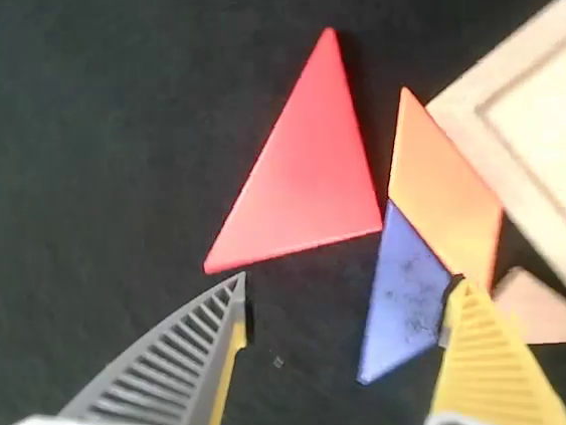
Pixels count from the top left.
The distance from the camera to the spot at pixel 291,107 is 0.151 meters.
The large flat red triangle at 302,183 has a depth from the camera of 0.155 meters.
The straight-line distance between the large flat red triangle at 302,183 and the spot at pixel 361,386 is 0.079 meters.
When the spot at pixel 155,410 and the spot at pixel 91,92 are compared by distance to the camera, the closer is the spot at pixel 155,410.
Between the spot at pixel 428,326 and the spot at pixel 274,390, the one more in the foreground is the spot at pixel 428,326.
